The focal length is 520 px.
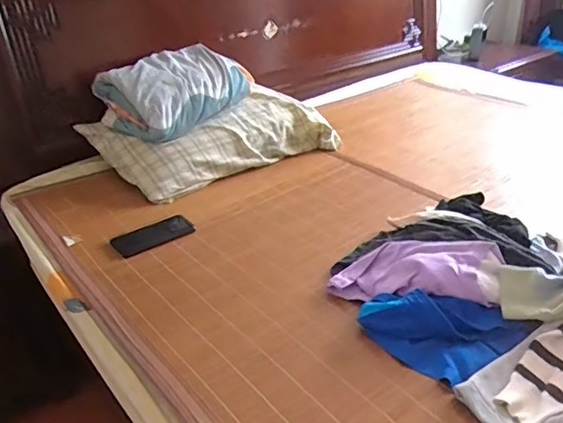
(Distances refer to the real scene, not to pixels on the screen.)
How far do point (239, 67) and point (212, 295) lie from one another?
70.0 centimetres

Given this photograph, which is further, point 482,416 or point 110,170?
point 110,170

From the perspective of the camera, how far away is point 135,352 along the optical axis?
0.764 meters

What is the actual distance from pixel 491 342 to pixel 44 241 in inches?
32.25

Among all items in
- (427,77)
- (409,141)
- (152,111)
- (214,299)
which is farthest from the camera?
(427,77)

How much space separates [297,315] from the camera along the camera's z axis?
832 millimetres

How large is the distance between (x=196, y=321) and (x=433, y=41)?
5.718ft

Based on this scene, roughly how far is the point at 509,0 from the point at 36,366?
96.21 inches

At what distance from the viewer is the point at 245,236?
103.6 centimetres

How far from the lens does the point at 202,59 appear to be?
1.293m

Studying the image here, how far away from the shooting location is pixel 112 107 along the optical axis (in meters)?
1.211

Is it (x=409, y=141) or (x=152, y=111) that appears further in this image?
(x=409, y=141)

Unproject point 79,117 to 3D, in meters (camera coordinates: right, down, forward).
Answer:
(-0.480, -0.222, 1.239)

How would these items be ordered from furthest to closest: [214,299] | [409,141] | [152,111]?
[409,141] → [152,111] → [214,299]

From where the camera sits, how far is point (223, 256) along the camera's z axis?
3.191ft

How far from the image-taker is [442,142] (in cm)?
144.1

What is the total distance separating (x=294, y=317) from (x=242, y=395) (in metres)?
0.175

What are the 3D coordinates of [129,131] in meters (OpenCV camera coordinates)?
(-0.363, -0.191, 1.243)

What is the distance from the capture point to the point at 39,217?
108.4cm

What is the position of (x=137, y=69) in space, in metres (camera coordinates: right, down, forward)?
(-0.333, -0.329, 1.211)

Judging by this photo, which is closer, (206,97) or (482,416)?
(482,416)

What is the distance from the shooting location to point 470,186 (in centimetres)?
119.6

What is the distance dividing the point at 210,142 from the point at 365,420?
0.762 metres
